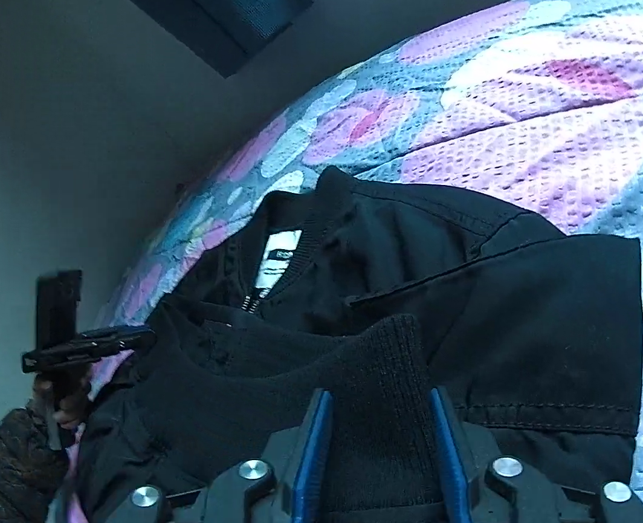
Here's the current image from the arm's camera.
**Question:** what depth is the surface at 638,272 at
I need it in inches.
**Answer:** 3.8 in, roughly.

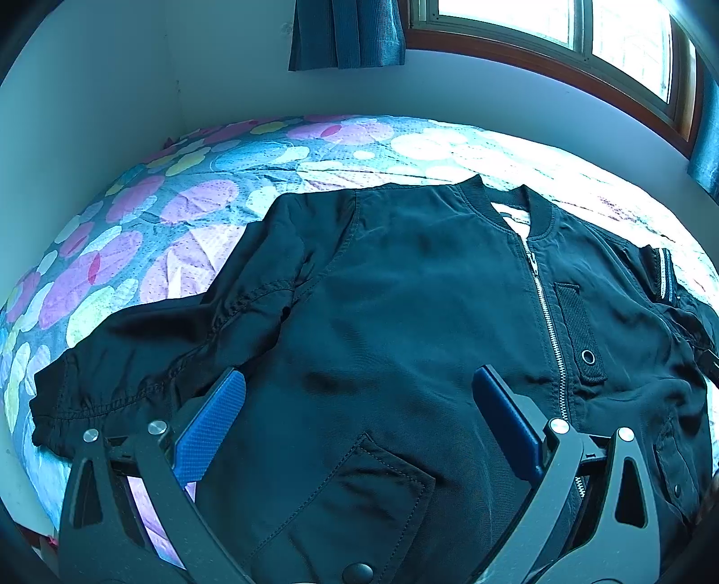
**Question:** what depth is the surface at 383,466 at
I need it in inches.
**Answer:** 5.0 in, roughly.

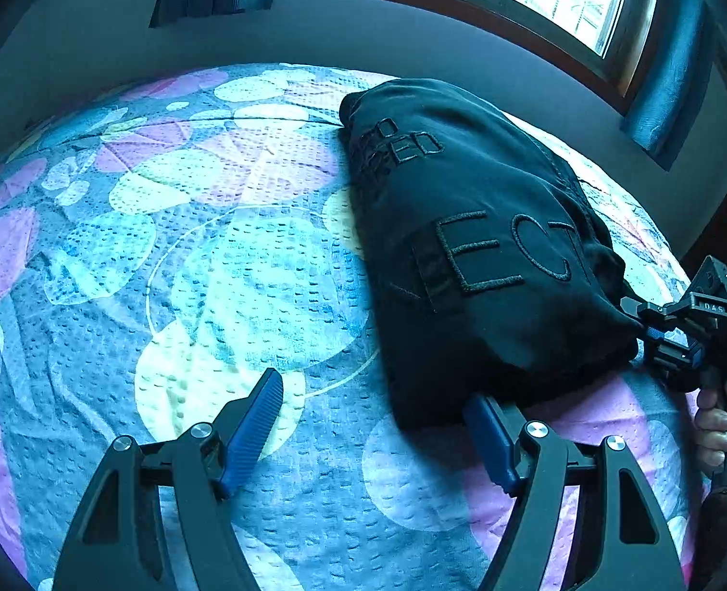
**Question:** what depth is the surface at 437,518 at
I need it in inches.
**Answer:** 3.7 in, roughly.

